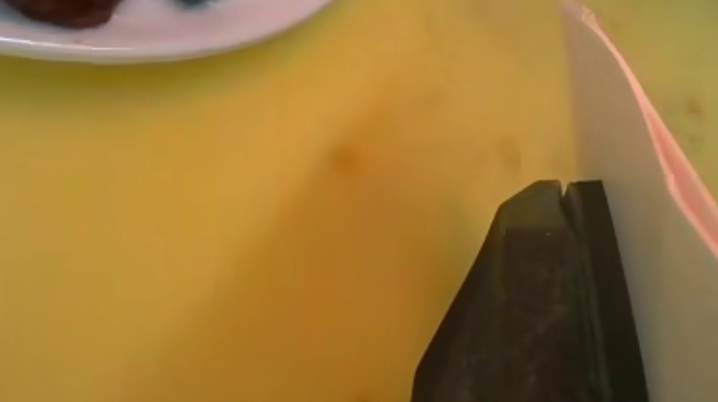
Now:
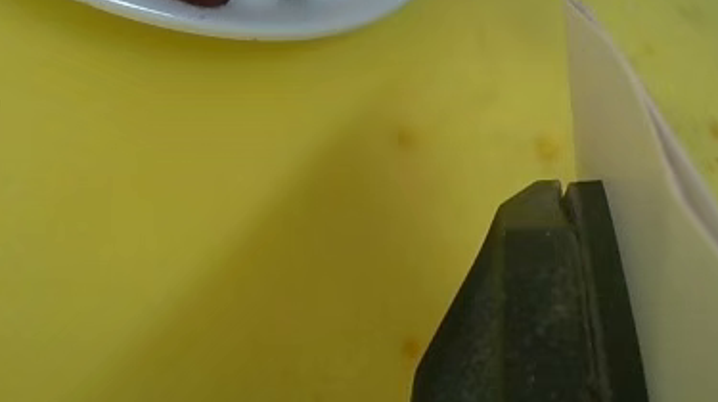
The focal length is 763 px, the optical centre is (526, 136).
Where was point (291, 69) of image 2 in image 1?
[205, 88]
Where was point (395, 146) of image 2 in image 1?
[335, 167]
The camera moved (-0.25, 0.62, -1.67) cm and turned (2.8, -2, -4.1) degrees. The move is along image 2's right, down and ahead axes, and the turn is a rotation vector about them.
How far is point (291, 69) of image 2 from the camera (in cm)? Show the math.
Same point in image 1: (205, 88)
Lens distortion: small
Without the rotation = (205, 88) rotated by (-2.8, 2, 4.1) degrees = (240, 104)
Disparity in x = 240 − 291 = -51 px
Pixels from centre = 240 − 526 = -286 px
Depth = (focal length × move right − pixels from centre × move ahead) / disparity = (763 × (-0.25) − (-286) × (-1.67)) / (-51) = (-190.75 − 477.62) / (-51) = -668.37 / (-51) = 13.1 cm
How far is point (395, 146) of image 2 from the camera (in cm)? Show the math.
Same point in image 1: (335, 167)
Lens distortion: small
Without the rotation = (335, 167) rotated by (-2.8, 2, 4.1) degrees = (360, 191)
Disparity in y = 191 − 146 = 45 px
Pixels from centre = 191 − 136 = 55 px
Depth = (focal length × move down − pixels from centre × move ahead) / disparity = (763 × 0.62 − 55 × (-1.67)) / 45 = (473.06 − (-91.85)) / 45 = 564.91 / 45 = 12.6 cm
